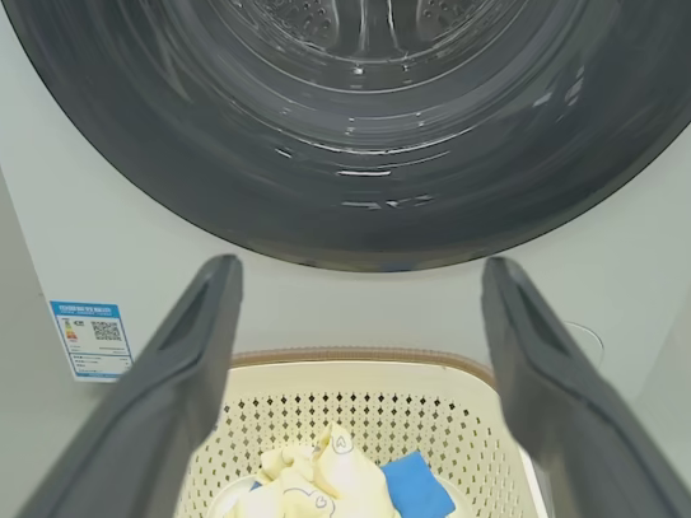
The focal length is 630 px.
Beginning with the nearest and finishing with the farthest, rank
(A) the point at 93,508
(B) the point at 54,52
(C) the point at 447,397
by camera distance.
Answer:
(A) the point at 93,508, (B) the point at 54,52, (C) the point at 447,397

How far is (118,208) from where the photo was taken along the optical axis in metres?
0.516

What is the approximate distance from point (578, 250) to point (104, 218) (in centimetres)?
39.8

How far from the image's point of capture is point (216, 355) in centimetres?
9.4

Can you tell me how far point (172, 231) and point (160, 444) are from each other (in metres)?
0.471

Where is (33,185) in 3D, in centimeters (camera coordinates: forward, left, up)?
(50.4, 25.4, 6.0)

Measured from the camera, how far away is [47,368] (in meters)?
0.711

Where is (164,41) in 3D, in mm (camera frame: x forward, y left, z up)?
(418, 126, 150)

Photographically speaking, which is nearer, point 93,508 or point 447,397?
point 93,508

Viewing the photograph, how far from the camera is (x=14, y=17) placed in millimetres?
385

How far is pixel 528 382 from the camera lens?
86 millimetres

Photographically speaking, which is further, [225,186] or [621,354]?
[621,354]

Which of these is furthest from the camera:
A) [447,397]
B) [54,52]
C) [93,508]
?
[447,397]

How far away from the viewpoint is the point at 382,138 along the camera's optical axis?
1.536 ft

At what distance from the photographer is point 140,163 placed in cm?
44.9

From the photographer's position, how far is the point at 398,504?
51.9 cm

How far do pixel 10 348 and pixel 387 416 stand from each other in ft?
1.487

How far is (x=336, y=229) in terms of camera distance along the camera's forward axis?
1.550 feet

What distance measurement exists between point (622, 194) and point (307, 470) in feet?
1.075

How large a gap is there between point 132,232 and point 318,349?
7.37 inches

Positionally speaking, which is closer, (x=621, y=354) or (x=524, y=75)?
(x=524, y=75)

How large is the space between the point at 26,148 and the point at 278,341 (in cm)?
27.8

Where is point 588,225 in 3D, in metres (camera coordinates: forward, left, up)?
(0.509, -0.198, 0.027)
